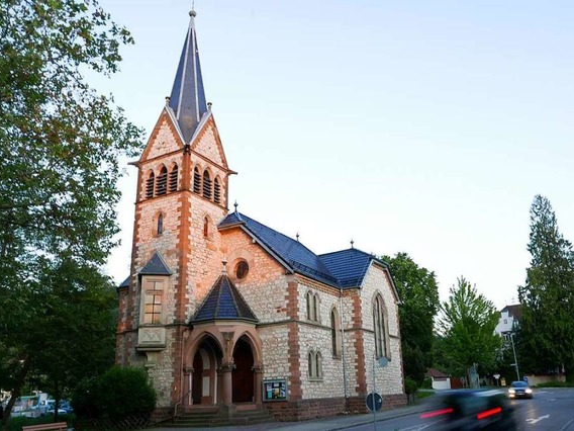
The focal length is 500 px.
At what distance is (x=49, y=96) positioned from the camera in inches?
510

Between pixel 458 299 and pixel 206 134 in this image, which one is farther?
pixel 458 299

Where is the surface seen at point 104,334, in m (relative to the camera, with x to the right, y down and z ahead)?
(-11.76, 7.65, 31.98)

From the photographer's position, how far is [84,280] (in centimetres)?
2787

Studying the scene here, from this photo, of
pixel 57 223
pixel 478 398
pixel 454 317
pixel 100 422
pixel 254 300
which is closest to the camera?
pixel 478 398

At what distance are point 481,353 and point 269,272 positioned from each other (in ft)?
68.2

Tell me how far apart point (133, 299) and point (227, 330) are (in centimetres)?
573

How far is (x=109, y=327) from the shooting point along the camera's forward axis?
108ft

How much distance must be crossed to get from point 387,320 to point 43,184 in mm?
25981

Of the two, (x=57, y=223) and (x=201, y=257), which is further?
(x=201, y=257)

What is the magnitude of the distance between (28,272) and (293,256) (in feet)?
51.2

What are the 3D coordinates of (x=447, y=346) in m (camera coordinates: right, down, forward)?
(12.63, 10.32, 39.24)

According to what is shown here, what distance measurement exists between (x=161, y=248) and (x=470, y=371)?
27.5 meters

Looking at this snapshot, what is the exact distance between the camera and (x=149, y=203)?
28.0 meters

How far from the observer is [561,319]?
54971 mm

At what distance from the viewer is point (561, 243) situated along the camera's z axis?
60.6 metres

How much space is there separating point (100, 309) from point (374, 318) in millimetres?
17470

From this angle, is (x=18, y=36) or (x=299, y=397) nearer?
(x=18, y=36)

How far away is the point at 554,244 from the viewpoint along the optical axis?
60.5 meters

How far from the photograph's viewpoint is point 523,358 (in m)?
63.4

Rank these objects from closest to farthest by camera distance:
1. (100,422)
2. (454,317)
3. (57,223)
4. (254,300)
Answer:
(57,223)
(100,422)
(254,300)
(454,317)

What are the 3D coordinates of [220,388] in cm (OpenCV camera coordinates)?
(-321, 834, 2405)

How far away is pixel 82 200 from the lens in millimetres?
13165
